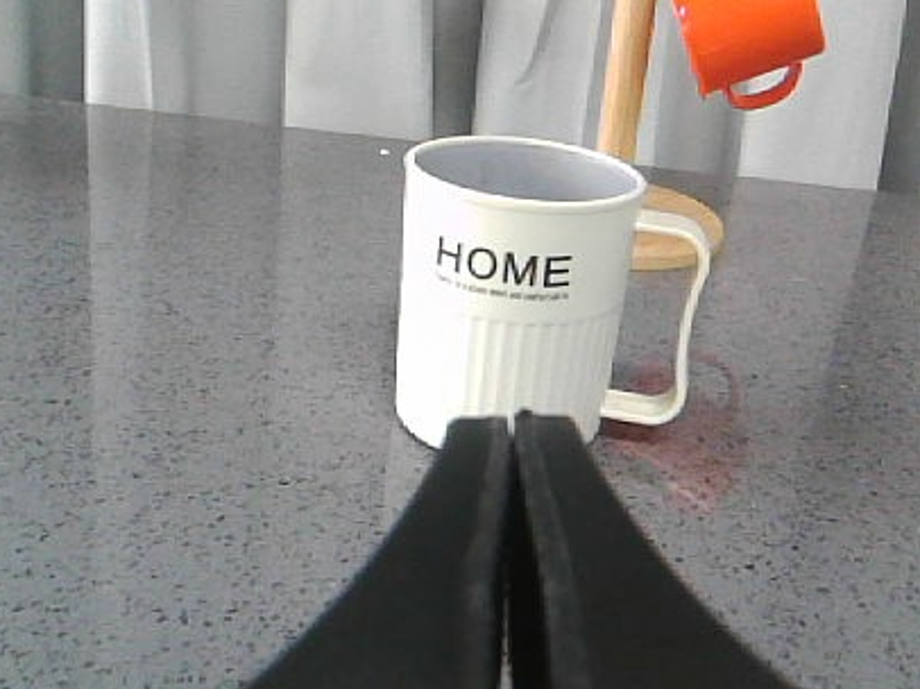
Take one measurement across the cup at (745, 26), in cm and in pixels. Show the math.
Actual size ≈ 6.7 cm
Edges: (688, 44), (816, 4)
Size in the image = √((816 - 688)² + (44 - 4)²) = 134 px
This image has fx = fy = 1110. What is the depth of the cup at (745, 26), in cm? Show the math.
Distance from the camera = focal length × actual size / size in the image = 1110 × 6.7 / 134 = 55.5 cm
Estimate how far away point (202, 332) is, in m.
0.458
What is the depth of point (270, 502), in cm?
35.0
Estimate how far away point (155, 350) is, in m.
0.438
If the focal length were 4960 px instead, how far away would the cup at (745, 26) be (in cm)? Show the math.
Distance from the camera = focal length × actual size / size in the image = 4960 × 6.7 / 134 = 248.0 cm
